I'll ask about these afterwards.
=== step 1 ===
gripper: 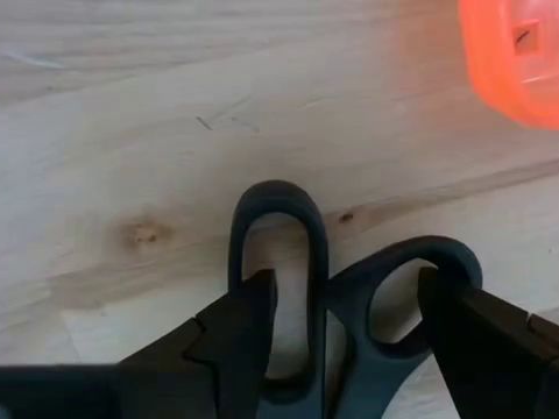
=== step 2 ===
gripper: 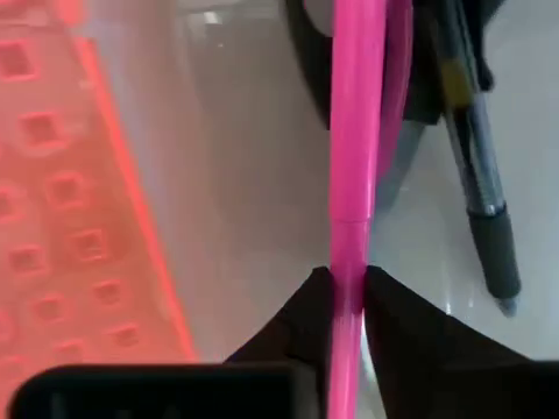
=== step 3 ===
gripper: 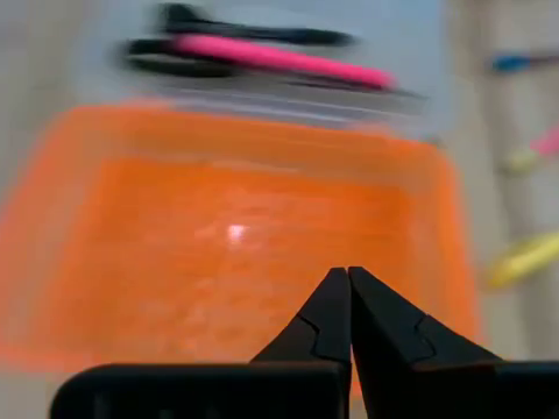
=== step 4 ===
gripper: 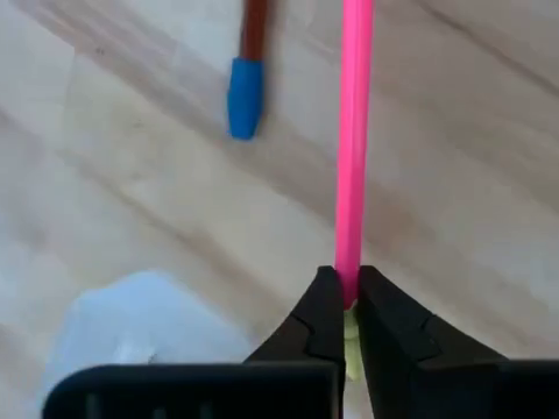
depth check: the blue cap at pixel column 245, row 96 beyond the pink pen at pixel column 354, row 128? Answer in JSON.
{"value": true}

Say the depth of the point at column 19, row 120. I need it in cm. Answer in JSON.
{"value_cm": 16.4}

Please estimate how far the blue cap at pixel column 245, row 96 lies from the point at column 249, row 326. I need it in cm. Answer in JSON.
{"value_cm": 8.9}

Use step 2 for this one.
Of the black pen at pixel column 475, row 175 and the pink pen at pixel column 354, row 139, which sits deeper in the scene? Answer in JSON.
{"value": "black pen"}

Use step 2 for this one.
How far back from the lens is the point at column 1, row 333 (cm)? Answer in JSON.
{"value_cm": 11.4}

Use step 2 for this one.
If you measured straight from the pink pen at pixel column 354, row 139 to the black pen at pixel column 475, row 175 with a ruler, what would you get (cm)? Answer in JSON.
{"value_cm": 4.7}

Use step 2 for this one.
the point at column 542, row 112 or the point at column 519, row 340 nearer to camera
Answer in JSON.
{"value": "point at column 542, row 112"}

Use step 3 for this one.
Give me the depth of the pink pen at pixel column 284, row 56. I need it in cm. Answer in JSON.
{"value_cm": 24.6}

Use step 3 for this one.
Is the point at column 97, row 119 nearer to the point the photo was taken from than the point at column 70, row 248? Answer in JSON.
{"value": false}

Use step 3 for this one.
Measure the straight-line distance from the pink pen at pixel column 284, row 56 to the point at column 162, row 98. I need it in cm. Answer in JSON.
{"value_cm": 8.5}

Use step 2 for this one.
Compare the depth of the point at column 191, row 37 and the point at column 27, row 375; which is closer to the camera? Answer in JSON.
{"value": "point at column 191, row 37"}

